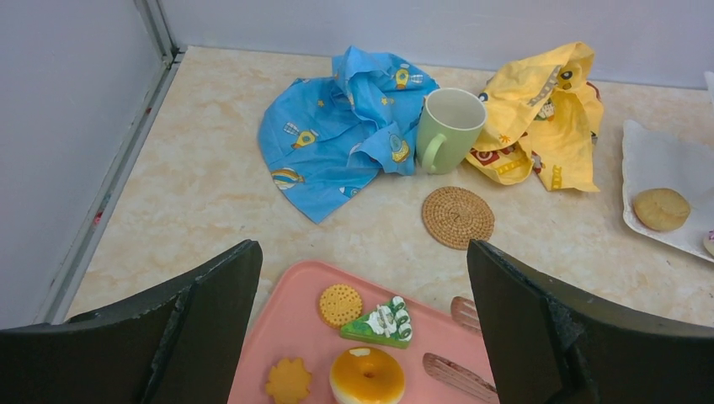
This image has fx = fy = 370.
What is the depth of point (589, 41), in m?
0.68
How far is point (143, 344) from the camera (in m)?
0.07
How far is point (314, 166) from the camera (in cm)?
50.7
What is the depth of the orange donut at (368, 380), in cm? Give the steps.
True span: about 6.7 cm
Opposite edges: (330, 375), (404, 375)
Apparent span = 404 - 330 = 74 px
Depth = focal length * true span / apparent span = 370 * 6.7 / 74 = 33.5 cm
